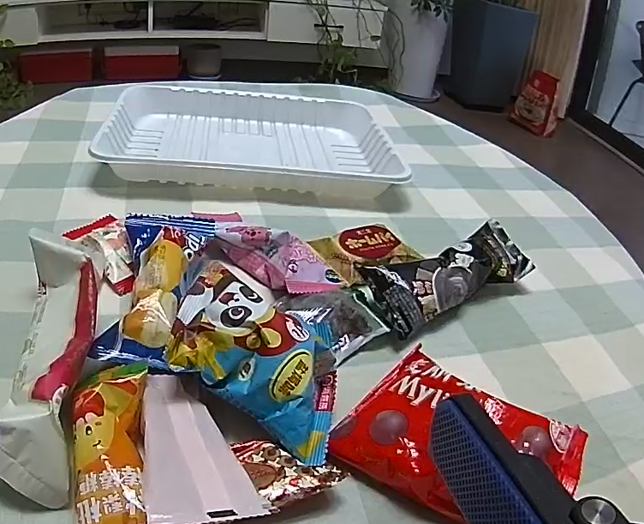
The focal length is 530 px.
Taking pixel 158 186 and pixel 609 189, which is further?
pixel 609 189

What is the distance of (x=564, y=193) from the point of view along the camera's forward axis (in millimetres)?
560

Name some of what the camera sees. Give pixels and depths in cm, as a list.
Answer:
- black packet (452,280): 32.8 cm
- green checked cloth (529,212): 49.5 cm
- orange packet (114,503): 17.1 cm
- red packet (389,430): 22.0 cm
- white plastic tray (251,143): 52.3 cm
- low TV cabinet (178,15): 228.7 cm

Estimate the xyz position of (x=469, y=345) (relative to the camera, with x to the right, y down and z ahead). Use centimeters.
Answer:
(9.3, 5.1, 31.6)

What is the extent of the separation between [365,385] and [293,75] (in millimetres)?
2424

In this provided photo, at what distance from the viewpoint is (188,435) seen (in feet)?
0.648

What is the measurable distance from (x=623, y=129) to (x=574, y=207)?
2.918 metres

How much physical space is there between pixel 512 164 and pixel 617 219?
67.99 inches

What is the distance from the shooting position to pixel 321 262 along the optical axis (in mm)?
325

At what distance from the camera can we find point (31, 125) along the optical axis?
1.663 feet

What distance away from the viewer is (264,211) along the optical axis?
16.12 inches

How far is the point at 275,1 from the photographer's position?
2.193 metres

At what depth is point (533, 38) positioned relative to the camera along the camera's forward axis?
2561 mm

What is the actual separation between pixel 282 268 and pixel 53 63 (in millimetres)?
2331

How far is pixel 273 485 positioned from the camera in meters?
0.193

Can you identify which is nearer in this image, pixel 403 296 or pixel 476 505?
pixel 476 505

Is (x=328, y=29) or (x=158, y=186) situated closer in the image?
(x=158, y=186)

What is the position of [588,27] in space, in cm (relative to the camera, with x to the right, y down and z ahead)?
(167.1, -134.4, 265.9)
